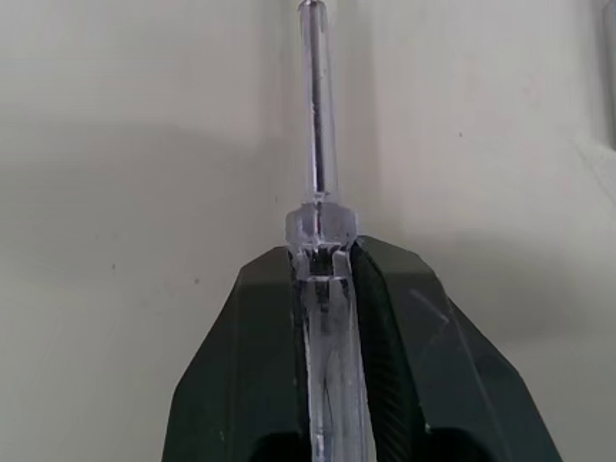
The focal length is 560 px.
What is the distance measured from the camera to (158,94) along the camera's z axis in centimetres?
10.9

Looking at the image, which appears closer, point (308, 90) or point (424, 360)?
point (424, 360)

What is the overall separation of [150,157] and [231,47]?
0.090 feet

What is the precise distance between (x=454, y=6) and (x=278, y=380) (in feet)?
0.271

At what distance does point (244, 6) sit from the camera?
0.362 feet

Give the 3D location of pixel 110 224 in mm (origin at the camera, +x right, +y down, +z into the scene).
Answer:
(-39, -1, 109)

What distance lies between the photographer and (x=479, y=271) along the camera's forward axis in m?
0.109

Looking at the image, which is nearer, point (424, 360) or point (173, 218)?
point (424, 360)

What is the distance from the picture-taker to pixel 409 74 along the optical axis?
109 mm

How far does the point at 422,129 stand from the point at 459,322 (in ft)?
0.160

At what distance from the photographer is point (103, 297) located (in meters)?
0.108

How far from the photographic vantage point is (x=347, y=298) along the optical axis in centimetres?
9.4

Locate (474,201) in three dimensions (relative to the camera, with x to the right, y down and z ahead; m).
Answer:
(0.032, -0.006, 0.109)

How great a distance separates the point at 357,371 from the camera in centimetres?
9.6

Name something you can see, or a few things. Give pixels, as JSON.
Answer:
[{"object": "clear-handled screwdriver", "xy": [315, 149]}]

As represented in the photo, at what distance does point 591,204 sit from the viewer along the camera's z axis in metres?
0.110

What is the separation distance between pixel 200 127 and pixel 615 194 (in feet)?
0.267
